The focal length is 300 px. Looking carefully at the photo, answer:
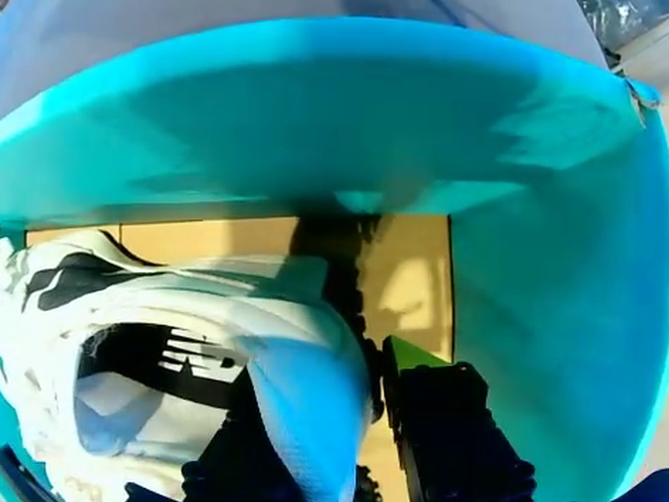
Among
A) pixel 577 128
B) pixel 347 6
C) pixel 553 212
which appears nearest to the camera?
pixel 577 128

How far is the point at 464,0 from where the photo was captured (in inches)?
6.69

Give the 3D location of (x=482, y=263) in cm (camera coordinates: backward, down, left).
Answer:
(-12.7, 0.7, -6.8)

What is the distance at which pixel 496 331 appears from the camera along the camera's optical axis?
0.379 feet

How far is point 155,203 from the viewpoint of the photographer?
4.47 inches

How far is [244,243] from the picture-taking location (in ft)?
0.543

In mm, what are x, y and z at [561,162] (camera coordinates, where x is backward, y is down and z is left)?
(-63, -23, -63)

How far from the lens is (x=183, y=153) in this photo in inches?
2.48

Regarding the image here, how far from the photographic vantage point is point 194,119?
4.8cm

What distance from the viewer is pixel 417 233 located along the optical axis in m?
0.165

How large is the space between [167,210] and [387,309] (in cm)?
12.8

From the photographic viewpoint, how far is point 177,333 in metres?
0.124

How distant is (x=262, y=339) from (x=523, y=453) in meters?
0.113

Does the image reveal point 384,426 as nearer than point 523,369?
No

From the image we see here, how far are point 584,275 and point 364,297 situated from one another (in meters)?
0.117

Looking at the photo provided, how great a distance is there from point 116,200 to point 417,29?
0.130 m

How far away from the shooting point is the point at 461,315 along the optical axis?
0.154 metres

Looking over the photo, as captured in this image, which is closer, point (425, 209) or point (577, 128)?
point (577, 128)

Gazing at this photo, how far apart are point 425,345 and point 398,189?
10.4 cm

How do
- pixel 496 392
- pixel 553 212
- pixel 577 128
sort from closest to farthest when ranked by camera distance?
pixel 577 128 → pixel 553 212 → pixel 496 392

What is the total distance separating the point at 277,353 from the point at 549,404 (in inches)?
3.62

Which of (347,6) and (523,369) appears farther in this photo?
(347,6)

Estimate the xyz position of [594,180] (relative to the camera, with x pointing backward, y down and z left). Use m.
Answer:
(-0.054, -0.016, -0.066)
